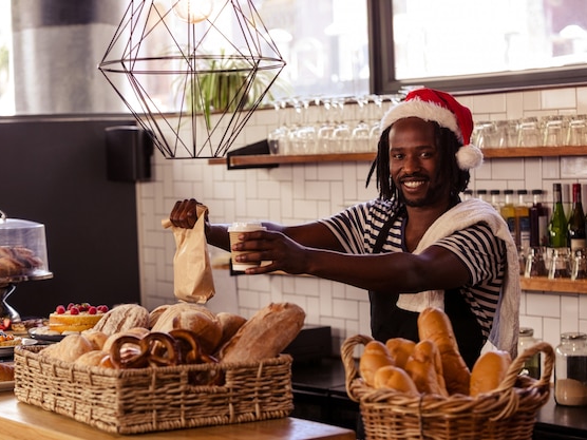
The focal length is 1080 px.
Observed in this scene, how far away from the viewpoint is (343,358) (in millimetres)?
2194

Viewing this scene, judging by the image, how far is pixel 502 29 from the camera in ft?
16.5

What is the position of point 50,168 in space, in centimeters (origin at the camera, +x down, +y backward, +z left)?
(-29, -608, 137)

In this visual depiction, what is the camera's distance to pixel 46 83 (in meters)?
6.30

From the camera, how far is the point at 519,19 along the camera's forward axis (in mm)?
4953

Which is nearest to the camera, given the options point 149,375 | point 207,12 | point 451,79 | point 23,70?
point 149,375

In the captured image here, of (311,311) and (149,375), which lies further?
(311,311)

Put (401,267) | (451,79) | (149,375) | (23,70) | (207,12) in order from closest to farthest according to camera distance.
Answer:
(149,375) < (401,267) < (207,12) < (451,79) < (23,70)

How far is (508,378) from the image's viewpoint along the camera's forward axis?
6.68ft

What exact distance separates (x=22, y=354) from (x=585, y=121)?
243 centimetres

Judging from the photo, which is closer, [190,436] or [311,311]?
[190,436]

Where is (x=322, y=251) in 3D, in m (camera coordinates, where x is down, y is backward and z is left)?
(0.08, -2.76, -0.07)

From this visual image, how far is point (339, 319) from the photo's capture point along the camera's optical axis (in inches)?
213

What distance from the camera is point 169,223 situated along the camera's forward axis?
3.11 m

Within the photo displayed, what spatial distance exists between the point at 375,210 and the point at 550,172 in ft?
4.76

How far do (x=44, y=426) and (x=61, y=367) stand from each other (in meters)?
0.14

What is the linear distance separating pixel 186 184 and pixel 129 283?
73 cm

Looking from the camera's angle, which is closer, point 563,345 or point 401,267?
point 401,267

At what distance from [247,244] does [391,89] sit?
300 centimetres

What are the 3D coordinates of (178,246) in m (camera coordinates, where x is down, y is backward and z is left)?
(0.07, -3.07, 0.32)

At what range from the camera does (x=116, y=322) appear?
294 centimetres

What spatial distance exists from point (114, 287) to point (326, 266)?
384 centimetres

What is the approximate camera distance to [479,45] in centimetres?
513
